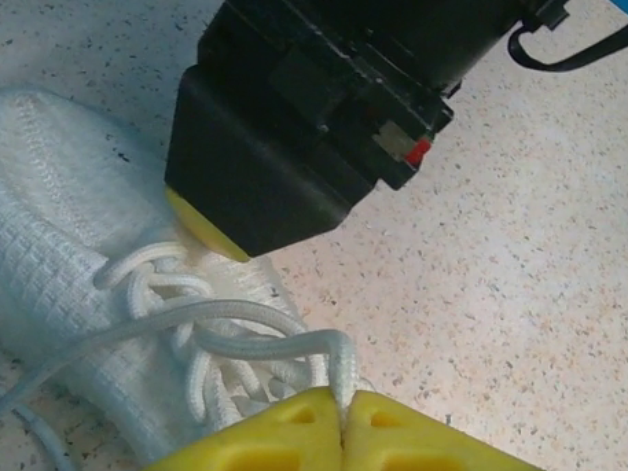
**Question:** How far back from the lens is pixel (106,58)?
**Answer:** 0.260 metres.

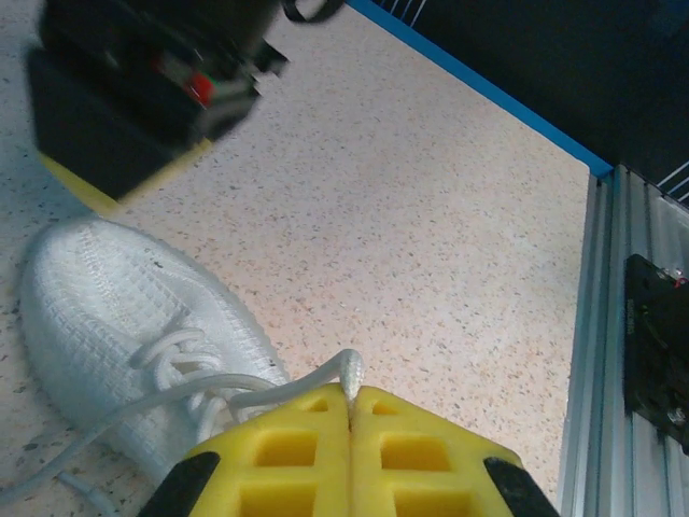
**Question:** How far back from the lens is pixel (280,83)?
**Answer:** 0.401 metres.

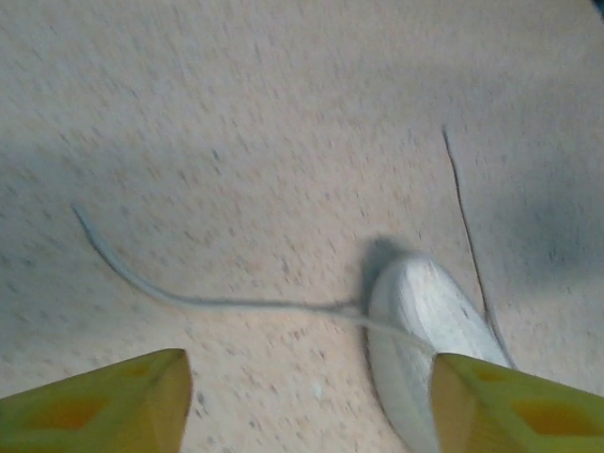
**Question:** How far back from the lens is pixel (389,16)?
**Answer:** 0.400 metres.

